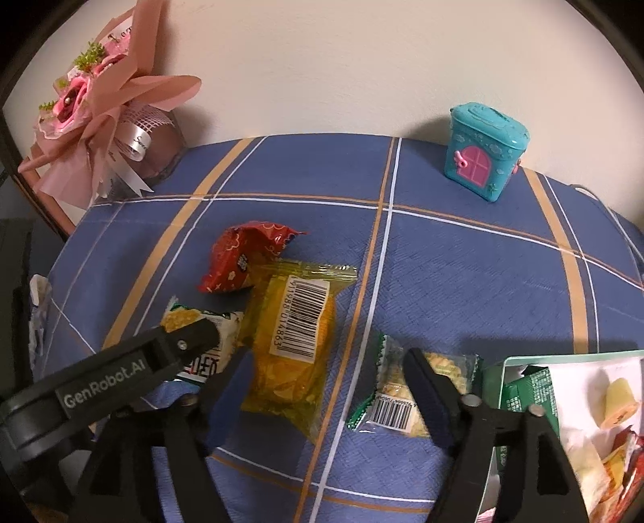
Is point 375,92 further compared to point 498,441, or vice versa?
point 375,92

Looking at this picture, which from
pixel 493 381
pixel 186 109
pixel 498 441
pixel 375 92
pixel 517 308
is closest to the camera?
pixel 498 441

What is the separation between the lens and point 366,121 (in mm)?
285

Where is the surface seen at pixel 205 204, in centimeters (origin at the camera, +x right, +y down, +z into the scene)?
(-14.2, -9.3, 26.0)

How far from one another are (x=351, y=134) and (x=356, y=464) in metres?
0.368

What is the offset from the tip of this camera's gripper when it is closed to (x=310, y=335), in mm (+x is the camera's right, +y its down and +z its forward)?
(-9, -8, 3)

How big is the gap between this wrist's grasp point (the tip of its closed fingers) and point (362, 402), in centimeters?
4.5

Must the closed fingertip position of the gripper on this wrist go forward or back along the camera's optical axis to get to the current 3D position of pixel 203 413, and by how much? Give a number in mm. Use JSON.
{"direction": "back", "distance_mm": 66}

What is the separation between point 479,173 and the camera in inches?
7.88

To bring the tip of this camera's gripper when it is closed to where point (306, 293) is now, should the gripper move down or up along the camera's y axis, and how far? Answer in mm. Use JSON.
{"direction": "up", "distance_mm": 30}

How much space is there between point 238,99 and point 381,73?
215 mm

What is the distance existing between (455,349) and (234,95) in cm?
42.4

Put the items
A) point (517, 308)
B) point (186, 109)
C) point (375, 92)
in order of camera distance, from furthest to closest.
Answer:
point (186, 109), point (375, 92), point (517, 308)

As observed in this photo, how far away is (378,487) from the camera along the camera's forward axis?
11.0 cm

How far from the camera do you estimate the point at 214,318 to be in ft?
0.508

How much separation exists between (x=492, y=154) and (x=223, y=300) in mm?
276

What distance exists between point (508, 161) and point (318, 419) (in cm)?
26.9

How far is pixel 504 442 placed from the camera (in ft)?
0.159

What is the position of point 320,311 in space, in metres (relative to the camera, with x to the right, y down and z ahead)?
(-0.003, 0.016, 0.140)

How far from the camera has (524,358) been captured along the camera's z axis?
4.29 inches

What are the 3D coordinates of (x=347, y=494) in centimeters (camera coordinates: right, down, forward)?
(1.3, 12.9, 11.0)

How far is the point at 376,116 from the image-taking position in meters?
0.275

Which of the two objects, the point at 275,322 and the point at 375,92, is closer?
the point at 275,322

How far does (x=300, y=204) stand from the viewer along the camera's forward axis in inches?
9.23

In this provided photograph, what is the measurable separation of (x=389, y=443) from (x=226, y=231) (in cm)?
18.5

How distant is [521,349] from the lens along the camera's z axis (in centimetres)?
13.8

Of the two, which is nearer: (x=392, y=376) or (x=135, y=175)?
(x=392, y=376)
